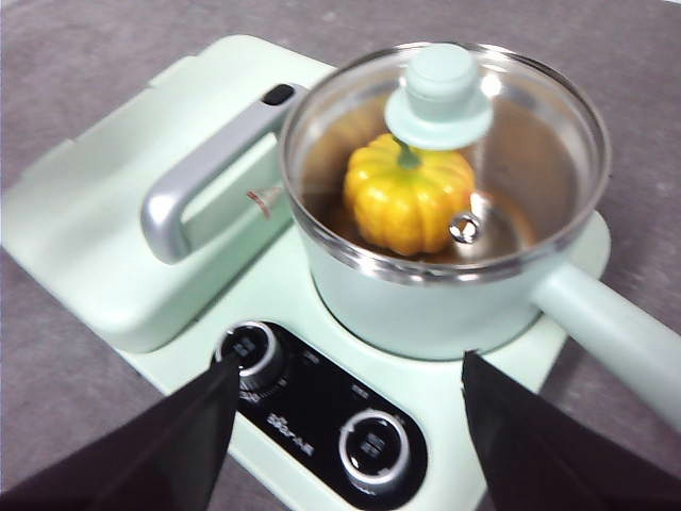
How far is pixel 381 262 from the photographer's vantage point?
20.4 cm

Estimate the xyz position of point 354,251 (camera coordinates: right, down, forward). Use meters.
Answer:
(0.003, -0.001, 0.208)

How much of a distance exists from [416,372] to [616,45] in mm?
446

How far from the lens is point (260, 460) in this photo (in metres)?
0.244

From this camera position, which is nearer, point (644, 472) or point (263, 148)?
point (644, 472)

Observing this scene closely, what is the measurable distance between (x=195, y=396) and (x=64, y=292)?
22.6 cm

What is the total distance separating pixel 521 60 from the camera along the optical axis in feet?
0.857

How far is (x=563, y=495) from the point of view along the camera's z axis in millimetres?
74

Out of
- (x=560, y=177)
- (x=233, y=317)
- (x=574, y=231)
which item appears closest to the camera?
(x=574, y=231)

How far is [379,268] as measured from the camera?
206 mm

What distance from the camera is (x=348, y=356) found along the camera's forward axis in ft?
0.896

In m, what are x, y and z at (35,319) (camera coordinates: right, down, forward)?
(-0.242, 0.051, 0.372)

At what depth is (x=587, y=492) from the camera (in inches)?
2.65

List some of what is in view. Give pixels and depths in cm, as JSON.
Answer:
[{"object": "pumpkin", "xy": [410, 198], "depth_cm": 27.4}, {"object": "lid", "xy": [439, 96], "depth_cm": 20.3}]

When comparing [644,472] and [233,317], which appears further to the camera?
[233,317]

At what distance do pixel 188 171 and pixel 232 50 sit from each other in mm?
190

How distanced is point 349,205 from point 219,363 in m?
0.193

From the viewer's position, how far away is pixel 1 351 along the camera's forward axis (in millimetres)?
358
